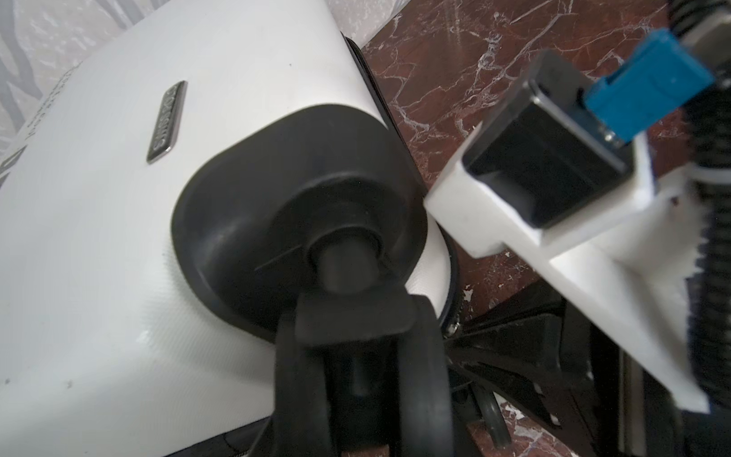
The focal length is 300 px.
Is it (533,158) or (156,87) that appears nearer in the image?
(533,158)

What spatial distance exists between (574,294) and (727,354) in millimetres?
29

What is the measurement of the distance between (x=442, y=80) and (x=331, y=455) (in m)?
0.453

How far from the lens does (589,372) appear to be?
0.097 metres

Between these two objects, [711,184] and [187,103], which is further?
[187,103]

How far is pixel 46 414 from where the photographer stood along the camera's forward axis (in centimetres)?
10.6

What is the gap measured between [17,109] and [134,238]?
41.1 centimetres

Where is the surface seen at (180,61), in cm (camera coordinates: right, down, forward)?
(-10.8, -9.1, 18.1)

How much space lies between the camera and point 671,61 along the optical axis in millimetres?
55

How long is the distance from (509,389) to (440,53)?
44.5 cm

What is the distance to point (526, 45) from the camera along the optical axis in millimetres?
403

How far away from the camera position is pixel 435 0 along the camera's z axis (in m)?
0.527

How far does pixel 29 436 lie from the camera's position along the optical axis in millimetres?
111

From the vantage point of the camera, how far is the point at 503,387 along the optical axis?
0.151m

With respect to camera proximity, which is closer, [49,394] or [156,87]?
[49,394]

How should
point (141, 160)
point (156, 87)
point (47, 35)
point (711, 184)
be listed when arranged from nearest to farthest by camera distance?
point (711, 184), point (141, 160), point (156, 87), point (47, 35)

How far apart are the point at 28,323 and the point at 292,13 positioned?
17.4cm

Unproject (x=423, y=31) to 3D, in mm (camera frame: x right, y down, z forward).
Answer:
(93, -296, 498)

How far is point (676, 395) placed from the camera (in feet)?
0.254

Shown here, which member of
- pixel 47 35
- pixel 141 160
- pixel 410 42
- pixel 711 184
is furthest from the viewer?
pixel 410 42

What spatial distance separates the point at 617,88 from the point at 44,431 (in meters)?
0.201

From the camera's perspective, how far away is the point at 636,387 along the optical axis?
89 mm

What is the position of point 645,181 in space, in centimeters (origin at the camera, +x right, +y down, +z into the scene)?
(5.7, -0.9, 6.1)
